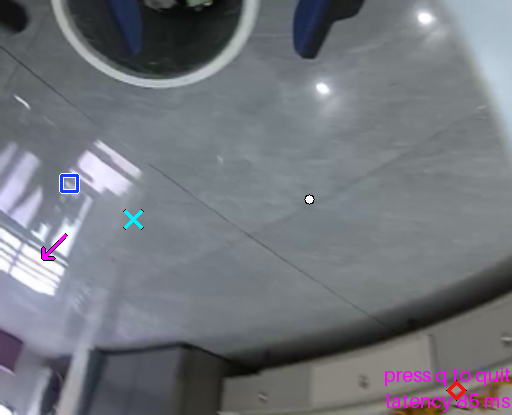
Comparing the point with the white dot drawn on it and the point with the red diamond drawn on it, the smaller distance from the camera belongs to the point with the white dot drawn on it.
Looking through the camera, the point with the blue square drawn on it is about 100 cm away.
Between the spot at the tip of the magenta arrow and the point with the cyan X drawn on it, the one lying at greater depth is the spot at the tip of the magenta arrow.
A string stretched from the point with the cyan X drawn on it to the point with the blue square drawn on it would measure 23 cm.
